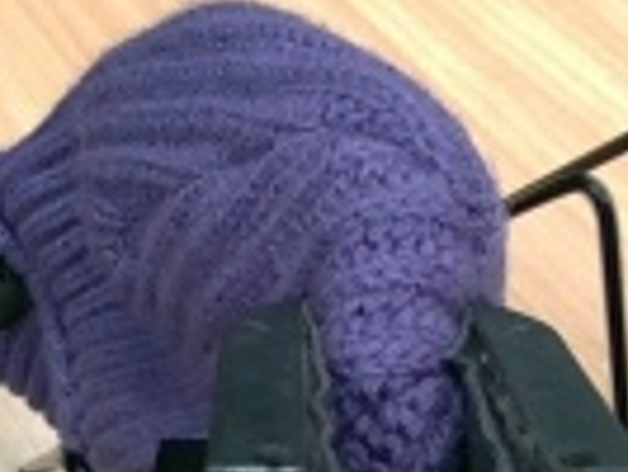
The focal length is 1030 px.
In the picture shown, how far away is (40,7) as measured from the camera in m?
0.458

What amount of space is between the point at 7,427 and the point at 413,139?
0.799 feet

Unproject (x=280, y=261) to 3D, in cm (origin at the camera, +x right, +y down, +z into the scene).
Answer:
(-0.4, 0.3, 12.9)

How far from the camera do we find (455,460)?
0.307 feet

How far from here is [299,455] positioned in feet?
0.252

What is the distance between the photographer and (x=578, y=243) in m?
0.388

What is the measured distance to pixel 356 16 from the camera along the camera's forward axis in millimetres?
459

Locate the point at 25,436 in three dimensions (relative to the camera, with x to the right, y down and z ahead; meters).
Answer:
(-0.095, 0.067, 0.334)

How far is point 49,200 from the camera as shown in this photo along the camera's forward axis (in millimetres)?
196

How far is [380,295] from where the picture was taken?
108mm

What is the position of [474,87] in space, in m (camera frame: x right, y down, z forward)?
(0.067, -0.061, 0.435)

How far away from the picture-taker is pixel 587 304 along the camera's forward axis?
1.218 feet

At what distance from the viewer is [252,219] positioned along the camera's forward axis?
0.135 m
